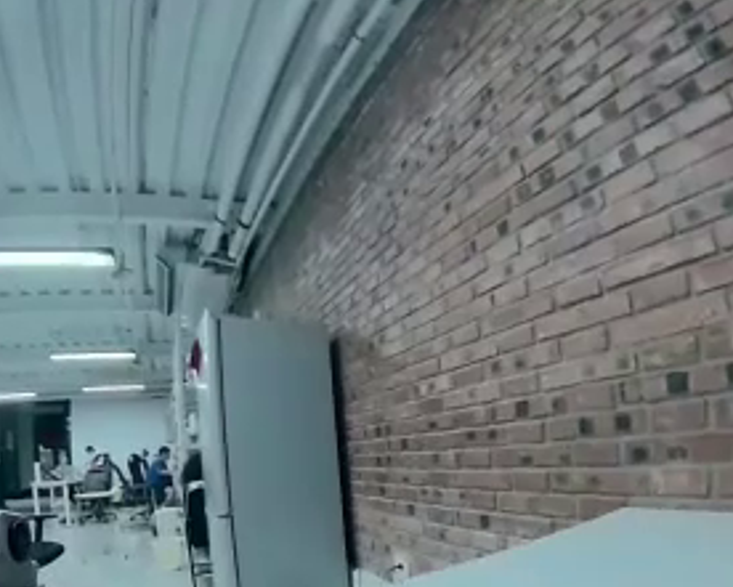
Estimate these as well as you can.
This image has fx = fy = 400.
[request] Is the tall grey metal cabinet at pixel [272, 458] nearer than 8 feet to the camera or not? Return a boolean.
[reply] True
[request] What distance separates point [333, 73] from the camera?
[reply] Around 6.0 feet.
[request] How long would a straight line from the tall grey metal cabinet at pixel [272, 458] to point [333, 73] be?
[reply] Around 5.5 feet.
